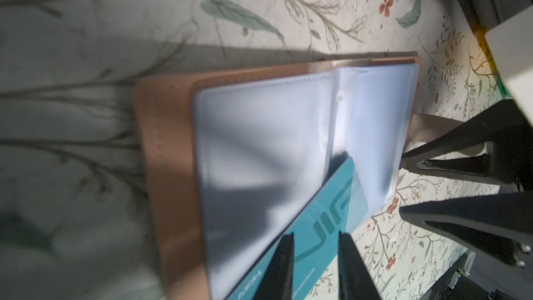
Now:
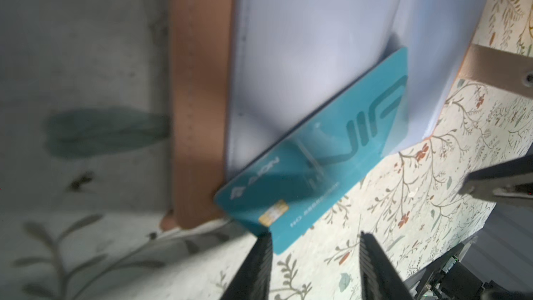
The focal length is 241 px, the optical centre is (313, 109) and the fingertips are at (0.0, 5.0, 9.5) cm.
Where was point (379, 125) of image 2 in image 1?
[341, 214]
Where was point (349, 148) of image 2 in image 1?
[318, 240]
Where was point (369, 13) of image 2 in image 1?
[307, 160]
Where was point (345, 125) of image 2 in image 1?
[312, 227]
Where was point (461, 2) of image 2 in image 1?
[390, 105]
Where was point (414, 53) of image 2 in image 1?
[358, 153]
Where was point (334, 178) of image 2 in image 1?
[309, 266]
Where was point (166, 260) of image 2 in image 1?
out of view
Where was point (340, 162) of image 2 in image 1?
[312, 253]
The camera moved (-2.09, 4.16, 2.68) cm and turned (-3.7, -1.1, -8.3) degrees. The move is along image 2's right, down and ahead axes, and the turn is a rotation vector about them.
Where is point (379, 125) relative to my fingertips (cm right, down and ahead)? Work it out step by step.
Same point in image 1: (341, 214)
Lens distortion: small, but non-square pixels can throw off triangulation
Depth by eye ~ 10.5 cm
Right of the camera = (x - centre x) * depth / focal length = (379 - 313) * 10.5 / 241 = 2.9 cm
Down from the camera = (y - centre y) * depth / focal length = (125 - 109) * 10.5 / 241 = 0.7 cm
From the fingertips = (right, down, depth) - fingertips = (2.9, 0.7, 10.5) - (0.0, 5.0, 9.5) = (2.9, -4.3, 1.0) cm
Between the fingers? no
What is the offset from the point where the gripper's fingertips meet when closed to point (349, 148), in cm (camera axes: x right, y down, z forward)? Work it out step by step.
Same point in image 1: (318, 240)
Lens distortion: small, but non-square pixels can throw off triangulation
Depth by eye ~ 9.8 cm
Right of the camera = (x - centre x) * depth / focal length = (349 - 313) * 9.8 / 241 = 1.5 cm
Down from the camera = (y - centre y) * depth / focal length = (148 - 109) * 9.8 / 241 = 1.6 cm
From the fingertips = (right, down, depth) - fingertips = (1.5, 1.6, 9.8) - (0.0, 5.0, 9.5) = (1.5, -3.4, 0.3) cm
Between the fingers? no
